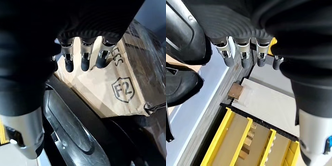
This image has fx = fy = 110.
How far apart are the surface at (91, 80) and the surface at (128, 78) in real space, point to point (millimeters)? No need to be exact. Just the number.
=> 81
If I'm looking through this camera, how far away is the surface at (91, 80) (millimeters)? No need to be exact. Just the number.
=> 245
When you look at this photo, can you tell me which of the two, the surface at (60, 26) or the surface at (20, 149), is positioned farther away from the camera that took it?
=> surface at (20, 149)
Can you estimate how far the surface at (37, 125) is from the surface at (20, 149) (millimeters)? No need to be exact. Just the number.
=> 32
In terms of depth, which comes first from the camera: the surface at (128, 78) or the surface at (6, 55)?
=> surface at (6, 55)
